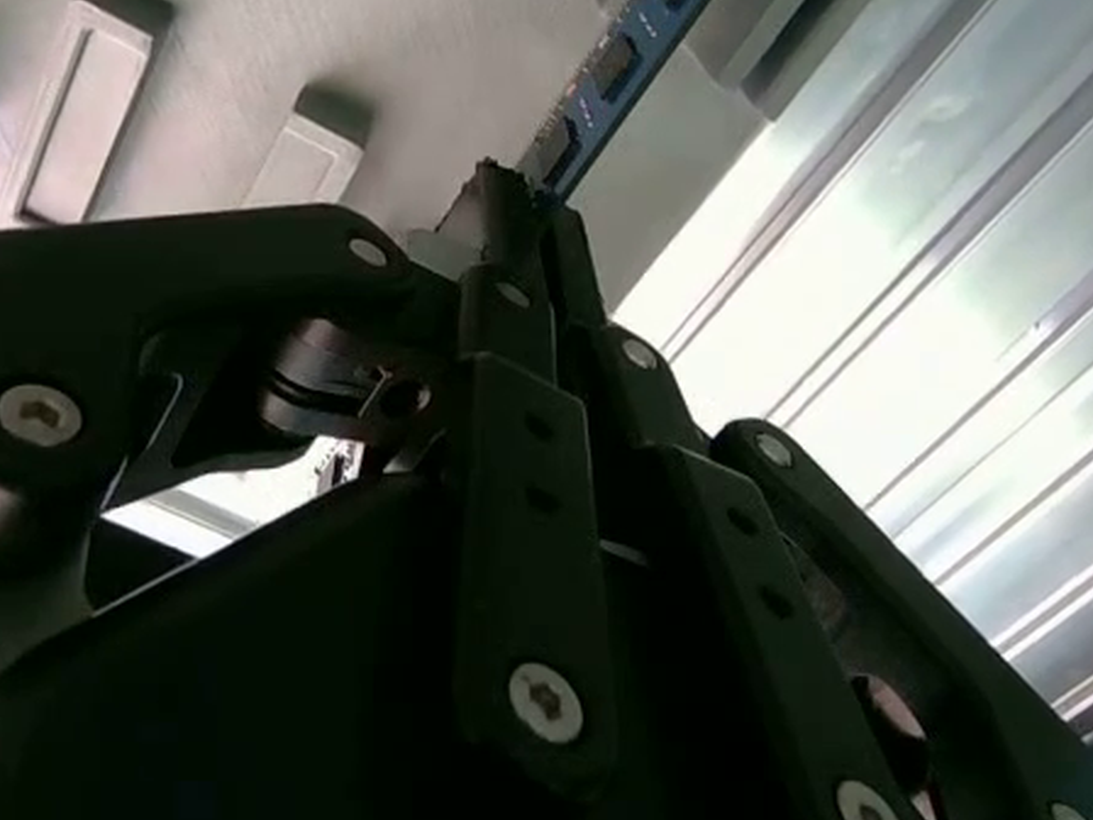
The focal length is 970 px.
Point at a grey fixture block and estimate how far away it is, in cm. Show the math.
Location: (91, 86)
Opposite edges: (39, 87), (126, 125)
Apparent size = sqrt((126 - 39)^2 + (125 - 87)^2) = 95 px
Physical size ≈ 1.8 cm
Distance from the camera = focal length * physical size / apparent size = 970 * 1.8 / 95 = 18.4 cm
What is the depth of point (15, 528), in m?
0.071
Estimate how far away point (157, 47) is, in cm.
20.0
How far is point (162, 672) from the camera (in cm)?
6.3
